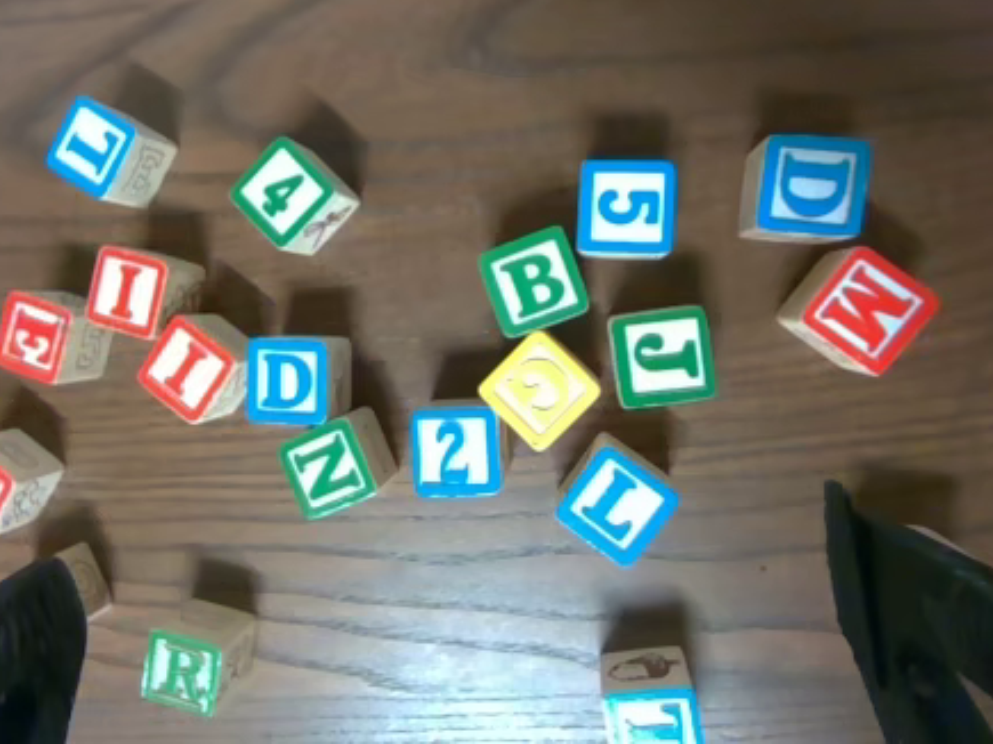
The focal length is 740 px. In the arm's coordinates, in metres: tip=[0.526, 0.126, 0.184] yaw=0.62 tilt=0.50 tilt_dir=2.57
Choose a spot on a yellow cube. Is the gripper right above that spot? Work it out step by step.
Yellow cube: at (539, 389)
Spot straight below the gripper: (526, 449)
Gap right in the image ≈ 0.005 m
Gap up in the image ≈ 0.021 m
Image right, in the arm's axes = (cos(yaw), sin(yaw)) = (cos(0.62), sin(0.62)) = (0.814, 0.581)
Image up, in the arm's axes = (-sin(yaw), cos(yaw)) = (-0.581, 0.814)
Move = gap right × image right + gap up × image up = 0.005 × (0.814, 0.581) + 0.021 × (-0.581, 0.814) = (-0.008, 0.020) m
Target = tip + move = (0.526, 0.126) + (-0.008, 0.020) = (0.518, 0.146) m
Length of the move = √((-0.008)² + 0.020²) = 0.022 m
Lined up (within 0.02 m)? 0.022 ≥ 0.02, so no
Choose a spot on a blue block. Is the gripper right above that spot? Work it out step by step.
Blue block: at (99, 131)
Spot straight below the gripper: (526, 449)
Gap right in the image ≈ -0.159 m
Gap up in the image ≈ 0.115 m
Image right, in the arm's axes = (cos(yaw), sin(yaw)) = (cos(0.62), sin(0.62)) = (0.814, 0.581)
Image up, in the arm's axes = (-sin(yaw), cos(yaw)) = (-0.581, 0.814)
Move = gap right × image right + gap up × image up = -0.159 × (0.814, 0.581) + 0.115 × (-0.581, 0.814) = (-0.196, 0.001) m
Target = tip + move = (0.526, 0.126) + (-0.196, 0.001) = (0.330, 0.127) m
Length of the move = √((-0.196)² + 0.001²) = 0.196 m
Lined up (within 0.02 m)? 0.196 ≥ 0.02, so no
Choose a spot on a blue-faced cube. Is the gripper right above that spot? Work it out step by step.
Blue-faced cube: at (809, 172)
Spot straight below the gripper: (526, 449)
Gap right in the image ≈ 0.088 m
Gap up in the image ≈ 0.089 m
Image right, in the arm's axes = (cos(yaw), sin(yaw)) = (cos(0.62), sin(0.62)) = (0.814, 0.581)
Image up, in the arm's axes = (-sin(yaw), cos(yaw)) = (-0.581, 0.814)
Move = gap right × image right + gap up × image up = 0.088 × (0.814, 0.581) + 0.089 × (-0.581, 0.814) = (0.020, 0.124) m
Target = tip + move = (0.526, 0.126) + (0.020, 0.124) = (0.546, 0.250) m
Length of the move = √(0.020² + 0.124²) = 0.126 m
Lined up (within 0.02 m)? 0.126 ≥ 0.02, so no
